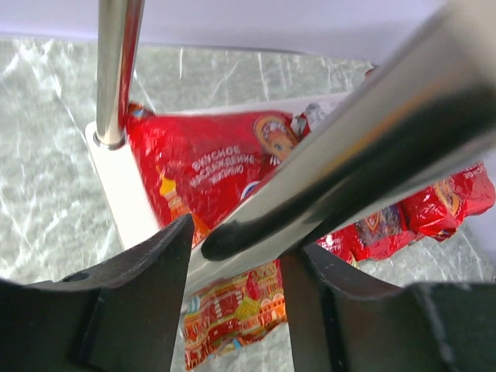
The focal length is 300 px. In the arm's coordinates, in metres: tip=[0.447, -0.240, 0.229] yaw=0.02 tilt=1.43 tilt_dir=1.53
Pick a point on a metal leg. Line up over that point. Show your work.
Metal leg: at (119, 15)
Where the gripper would land: (158, 297)
Error right in the image ≈ -0.080 m
Error up in the image ≈ 0.113 m
Image right, in the arm's axes = (cos(yaw), sin(yaw)) = (cos(0.02), sin(0.02)) = (1.000, 0.020)
Image up, in the arm's axes = (-sin(yaw), cos(yaw)) = (-0.020, 1.000)
Move = error right · image right + error up · image up = -0.080 · (1.000, 0.020) + 0.113 · (-0.020, 1.000) = (-0.082, 0.111) m
New position = tip + move = (0.447, -0.240) + (-0.082, 0.111) = (0.365, -0.129) m
Length of the move = √((-0.082)² + 0.111²) = 0.138 m
Lined up already (within 0.02 m)? 0.138 ≥ 0.02, so no
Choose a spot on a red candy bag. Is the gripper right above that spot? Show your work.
Red candy bag: at (435, 211)
Where the gripper would land: (158, 297)
Error right in the image ≈ 0.265 m
Error up in the image ≈ 0.092 m
Image right, in the arm's axes = (cos(yaw), sin(yaw)) = (cos(0.02), sin(0.02)) = (1.000, 0.020)
Image up, in the arm's axes = (-sin(yaw), cos(yaw)) = (-0.020, 1.000)
Move = error right · image right + error up · image up = 0.265 · (1.000, 0.020) + 0.092 · (-0.020, 1.000) = (0.263, 0.097) m
New position = tip + move = (0.447, -0.240) + (0.263, 0.097) = (0.710, -0.143) m
Length of the move = √(0.263² + 0.097²) = 0.280 m
Lined up (within 0.02 m)? 0.280 ≥ 0.02, so no
